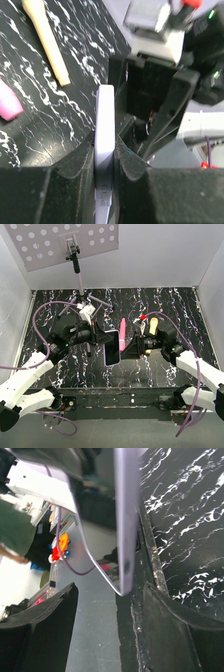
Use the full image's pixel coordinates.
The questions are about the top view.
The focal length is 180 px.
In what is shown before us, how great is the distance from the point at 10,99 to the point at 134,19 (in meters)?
0.264

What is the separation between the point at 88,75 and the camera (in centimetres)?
52.8

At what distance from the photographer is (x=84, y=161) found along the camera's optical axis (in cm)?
8.5

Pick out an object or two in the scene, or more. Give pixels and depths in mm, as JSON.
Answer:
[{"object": "case", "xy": [105, 116], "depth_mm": 120}]

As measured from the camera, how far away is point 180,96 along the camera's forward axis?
196mm

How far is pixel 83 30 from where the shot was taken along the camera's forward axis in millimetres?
563

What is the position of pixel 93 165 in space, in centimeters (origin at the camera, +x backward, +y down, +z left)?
(-10.4, 3.1, 1.1)

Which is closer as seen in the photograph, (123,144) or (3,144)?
(123,144)

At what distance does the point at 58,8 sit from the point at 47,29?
13.2 cm

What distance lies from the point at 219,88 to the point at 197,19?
0.113 meters

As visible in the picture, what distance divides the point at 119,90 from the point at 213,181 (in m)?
0.203

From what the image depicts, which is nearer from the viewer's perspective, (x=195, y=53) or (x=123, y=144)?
(x=123, y=144)

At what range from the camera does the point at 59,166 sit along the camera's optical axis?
0.077 meters

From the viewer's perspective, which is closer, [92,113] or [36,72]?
[36,72]

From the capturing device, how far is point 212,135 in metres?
0.468

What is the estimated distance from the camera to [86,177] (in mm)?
73

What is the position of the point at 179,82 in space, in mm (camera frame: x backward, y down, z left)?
(-191, -31, -70)

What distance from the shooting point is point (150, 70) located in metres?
0.217
